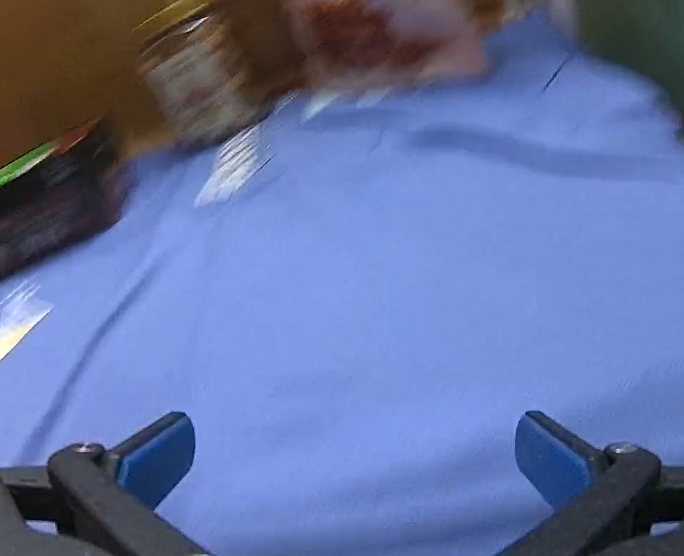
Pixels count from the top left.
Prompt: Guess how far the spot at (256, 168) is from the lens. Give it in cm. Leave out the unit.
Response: 40.4

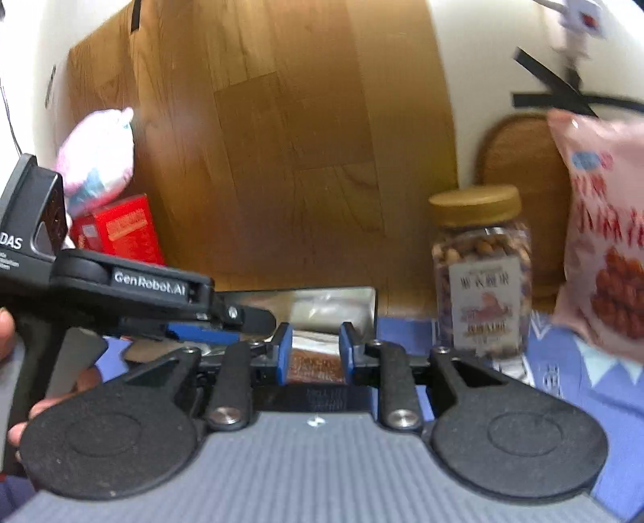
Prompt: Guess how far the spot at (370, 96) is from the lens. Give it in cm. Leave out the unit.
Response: 26.9

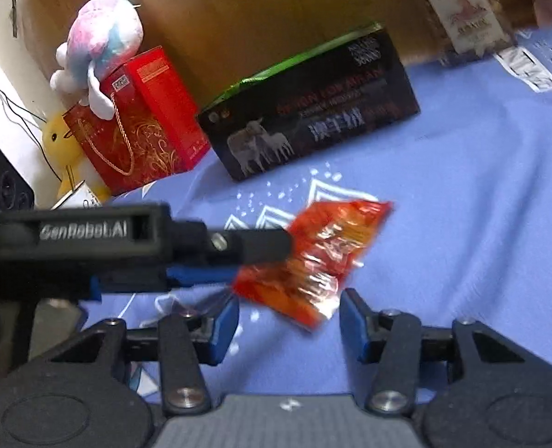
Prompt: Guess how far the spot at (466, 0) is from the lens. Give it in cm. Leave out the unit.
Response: 26.7

